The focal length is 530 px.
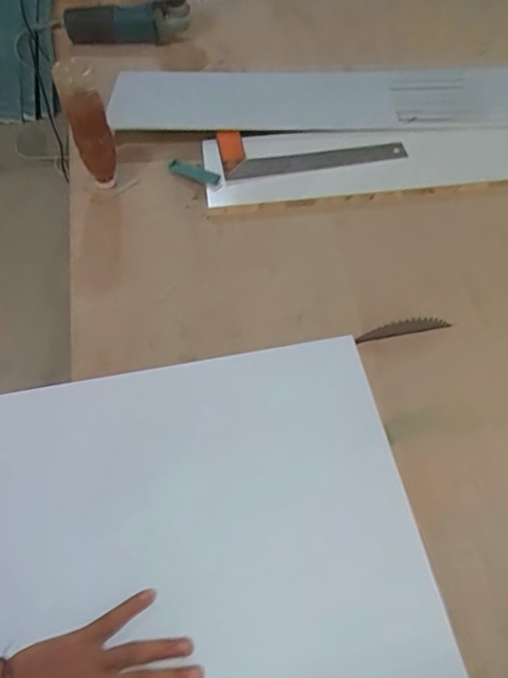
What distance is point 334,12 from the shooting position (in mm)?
1236

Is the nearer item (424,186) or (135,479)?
(135,479)

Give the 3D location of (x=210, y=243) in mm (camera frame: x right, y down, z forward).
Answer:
(-67, -148, 822)

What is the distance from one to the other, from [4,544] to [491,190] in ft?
2.815

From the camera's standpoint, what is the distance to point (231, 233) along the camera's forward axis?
82.5 centimetres

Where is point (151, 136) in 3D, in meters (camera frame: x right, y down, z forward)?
(-0.181, -0.358, 0.945)

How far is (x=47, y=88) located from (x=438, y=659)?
280.8 cm

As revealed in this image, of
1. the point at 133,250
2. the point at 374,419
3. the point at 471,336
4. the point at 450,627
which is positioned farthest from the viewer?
the point at 133,250

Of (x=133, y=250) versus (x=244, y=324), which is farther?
(x=133, y=250)

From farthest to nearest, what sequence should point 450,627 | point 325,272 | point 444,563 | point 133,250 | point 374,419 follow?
point 133,250, point 325,272, point 374,419, point 444,563, point 450,627

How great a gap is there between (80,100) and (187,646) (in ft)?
2.322

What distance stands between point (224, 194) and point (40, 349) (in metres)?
1.530

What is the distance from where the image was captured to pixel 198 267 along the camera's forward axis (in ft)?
2.606

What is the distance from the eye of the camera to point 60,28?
44.74 inches

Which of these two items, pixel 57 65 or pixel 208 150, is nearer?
pixel 57 65

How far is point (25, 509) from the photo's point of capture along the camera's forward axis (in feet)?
2.114

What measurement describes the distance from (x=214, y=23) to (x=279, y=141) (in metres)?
0.451

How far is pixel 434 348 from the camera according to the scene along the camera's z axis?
68.3 cm

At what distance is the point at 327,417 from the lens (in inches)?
24.45

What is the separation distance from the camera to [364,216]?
818mm

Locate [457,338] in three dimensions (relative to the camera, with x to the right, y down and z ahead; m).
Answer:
(0.267, 0.000, 0.684)

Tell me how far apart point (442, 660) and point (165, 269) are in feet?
1.999

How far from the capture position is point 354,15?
4.138 ft
